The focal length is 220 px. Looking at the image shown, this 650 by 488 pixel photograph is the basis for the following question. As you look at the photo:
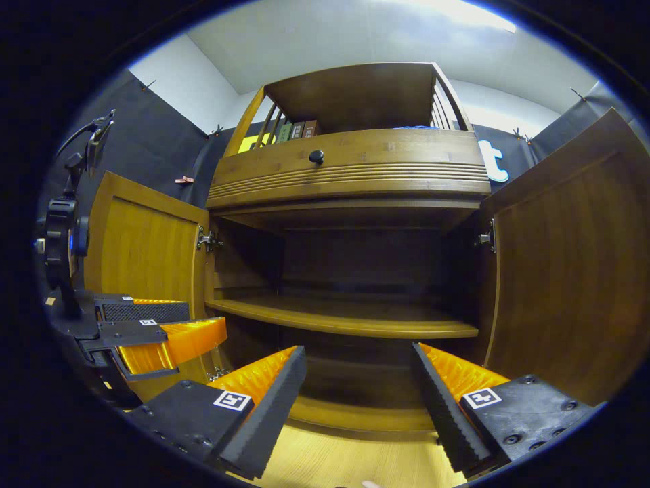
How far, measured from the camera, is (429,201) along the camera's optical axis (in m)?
0.292

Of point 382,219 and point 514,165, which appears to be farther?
point 514,165

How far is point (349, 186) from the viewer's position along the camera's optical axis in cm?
32.7

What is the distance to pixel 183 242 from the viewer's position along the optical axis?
0.377 m

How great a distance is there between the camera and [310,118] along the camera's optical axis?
0.739 meters

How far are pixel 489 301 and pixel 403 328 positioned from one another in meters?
0.144

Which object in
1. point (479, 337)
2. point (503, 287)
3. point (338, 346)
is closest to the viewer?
point (503, 287)

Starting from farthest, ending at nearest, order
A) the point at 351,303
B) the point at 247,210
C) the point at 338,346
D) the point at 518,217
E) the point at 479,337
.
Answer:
the point at 338,346 > the point at 351,303 > the point at 247,210 > the point at 479,337 > the point at 518,217

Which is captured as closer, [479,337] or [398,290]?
[479,337]

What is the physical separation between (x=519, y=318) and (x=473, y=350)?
0.135 meters

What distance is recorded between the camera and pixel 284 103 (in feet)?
2.133

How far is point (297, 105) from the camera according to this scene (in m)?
0.658

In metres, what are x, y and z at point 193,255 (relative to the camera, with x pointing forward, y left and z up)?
(0.405, 0.283, -0.026)

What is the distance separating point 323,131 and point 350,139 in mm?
569

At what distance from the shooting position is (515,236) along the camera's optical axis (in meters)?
0.185

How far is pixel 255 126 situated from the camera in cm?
102.6

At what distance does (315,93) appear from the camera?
23.15 inches

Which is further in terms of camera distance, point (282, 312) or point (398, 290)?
point (398, 290)

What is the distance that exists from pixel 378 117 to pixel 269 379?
0.883m

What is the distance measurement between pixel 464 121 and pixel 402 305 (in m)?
0.504

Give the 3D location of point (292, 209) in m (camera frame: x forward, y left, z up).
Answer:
(0.385, 0.060, 0.070)

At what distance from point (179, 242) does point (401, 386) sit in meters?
0.747

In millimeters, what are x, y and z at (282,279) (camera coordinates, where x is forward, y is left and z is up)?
(722, 149, -136)
